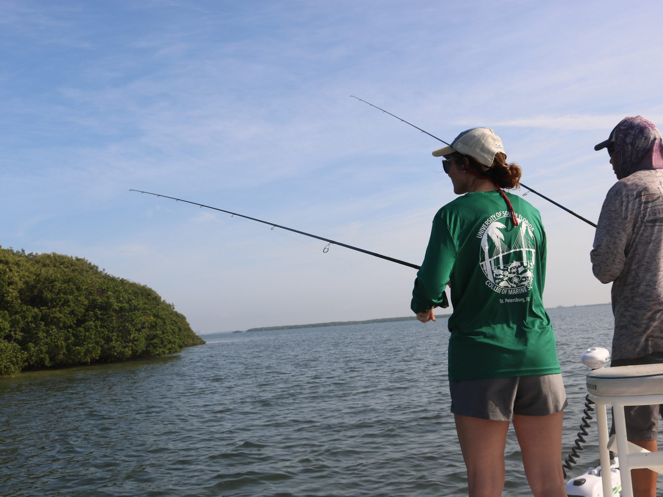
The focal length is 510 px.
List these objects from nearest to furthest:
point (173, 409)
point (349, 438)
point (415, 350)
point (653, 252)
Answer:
point (653, 252) → point (349, 438) → point (173, 409) → point (415, 350)

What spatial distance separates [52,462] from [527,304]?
30.3 feet

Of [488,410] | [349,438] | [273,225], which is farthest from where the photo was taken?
[349,438]

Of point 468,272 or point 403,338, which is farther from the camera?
point 403,338

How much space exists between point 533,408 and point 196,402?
14.4 meters

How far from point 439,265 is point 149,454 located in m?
8.46

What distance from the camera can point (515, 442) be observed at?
7853mm

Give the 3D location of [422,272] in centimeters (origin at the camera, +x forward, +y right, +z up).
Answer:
(215, 39, -10)

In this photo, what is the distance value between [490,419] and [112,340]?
1421 inches

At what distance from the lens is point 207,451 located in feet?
29.1

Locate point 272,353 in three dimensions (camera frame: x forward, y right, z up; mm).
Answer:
(41358, -4774, -8508)

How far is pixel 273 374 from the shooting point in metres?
22.5

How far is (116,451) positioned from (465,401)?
906cm

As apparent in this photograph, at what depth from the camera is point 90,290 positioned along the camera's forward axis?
34.4 meters

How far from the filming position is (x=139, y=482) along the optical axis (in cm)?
733

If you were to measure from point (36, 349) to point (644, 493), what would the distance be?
32205 mm

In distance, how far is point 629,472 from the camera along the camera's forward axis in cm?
220

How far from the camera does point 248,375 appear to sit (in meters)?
22.8

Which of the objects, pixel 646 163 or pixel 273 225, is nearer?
pixel 646 163

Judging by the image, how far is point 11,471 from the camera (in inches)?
323

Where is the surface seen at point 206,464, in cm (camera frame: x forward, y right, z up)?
(801, -195, -337)

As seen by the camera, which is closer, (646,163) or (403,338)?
(646,163)

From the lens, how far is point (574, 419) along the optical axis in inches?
343
